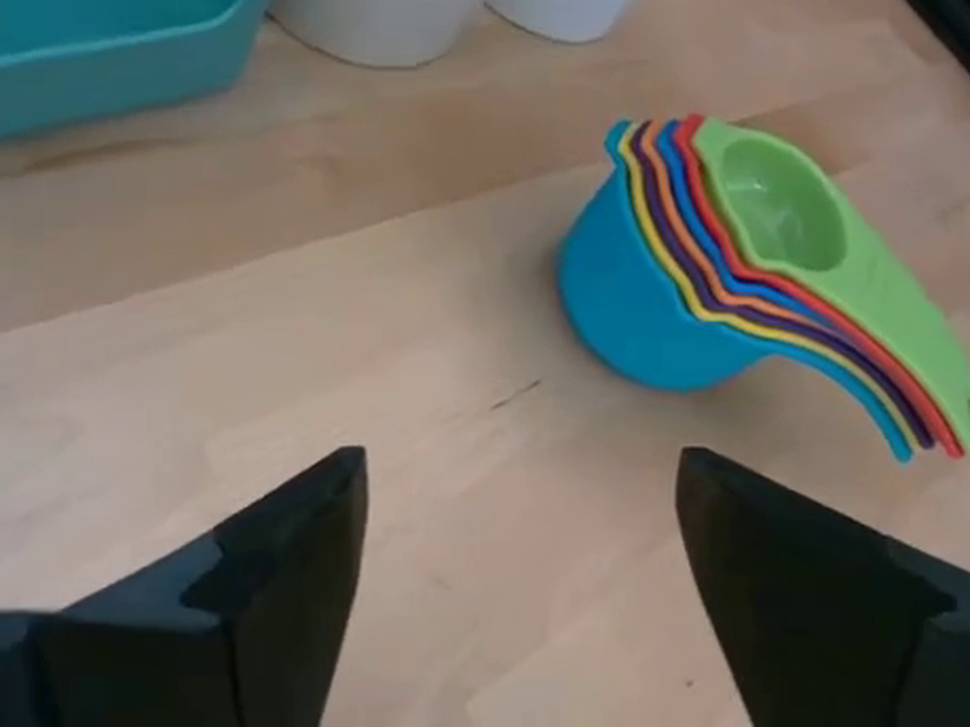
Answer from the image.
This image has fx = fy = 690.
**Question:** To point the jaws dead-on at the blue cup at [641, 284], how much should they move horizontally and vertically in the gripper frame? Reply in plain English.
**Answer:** You'd go 47mm to the right and 4mm up.

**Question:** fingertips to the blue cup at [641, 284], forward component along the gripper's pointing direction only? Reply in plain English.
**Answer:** 109mm or so.

